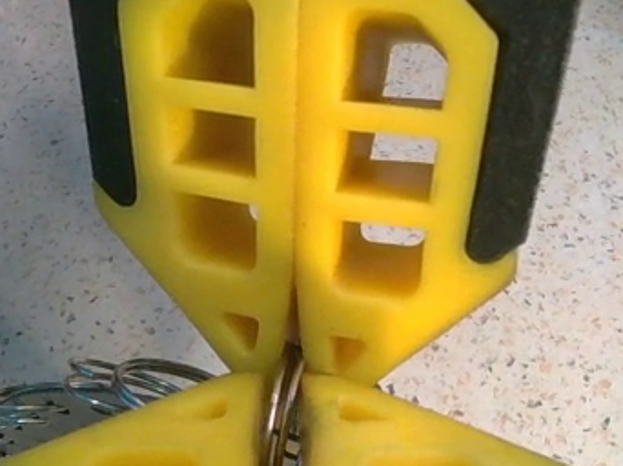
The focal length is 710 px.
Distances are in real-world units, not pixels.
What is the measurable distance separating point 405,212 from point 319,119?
1.4 cm

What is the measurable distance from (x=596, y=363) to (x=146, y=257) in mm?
228

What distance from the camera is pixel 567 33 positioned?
6.4 centimetres

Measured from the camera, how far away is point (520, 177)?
0.073 meters

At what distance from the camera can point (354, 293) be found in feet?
0.280

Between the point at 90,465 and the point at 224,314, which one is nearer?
the point at 90,465

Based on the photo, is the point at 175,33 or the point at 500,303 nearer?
the point at 175,33

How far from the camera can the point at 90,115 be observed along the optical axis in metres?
0.080

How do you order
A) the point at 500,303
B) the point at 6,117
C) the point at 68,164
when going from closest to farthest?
the point at 500,303 → the point at 68,164 → the point at 6,117

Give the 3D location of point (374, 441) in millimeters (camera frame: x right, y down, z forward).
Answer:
(6, 21, 75)

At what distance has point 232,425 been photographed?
0.077 metres

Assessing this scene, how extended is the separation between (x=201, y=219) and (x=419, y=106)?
3.2 cm

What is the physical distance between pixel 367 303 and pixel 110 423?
32 millimetres

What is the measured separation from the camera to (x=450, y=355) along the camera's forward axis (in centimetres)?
27.6

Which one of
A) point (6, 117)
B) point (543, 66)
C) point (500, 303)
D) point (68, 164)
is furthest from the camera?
point (6, 117)

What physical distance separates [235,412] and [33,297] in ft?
0.795

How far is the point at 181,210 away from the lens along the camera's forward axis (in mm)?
85

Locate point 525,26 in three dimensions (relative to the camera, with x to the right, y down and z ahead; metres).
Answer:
(0.020, -0.019, 0.064)

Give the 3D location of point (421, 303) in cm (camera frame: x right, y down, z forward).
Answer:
(1.3, 0.8, 8.3)

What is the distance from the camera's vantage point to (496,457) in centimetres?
7.2

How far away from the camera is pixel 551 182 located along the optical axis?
0.331 m
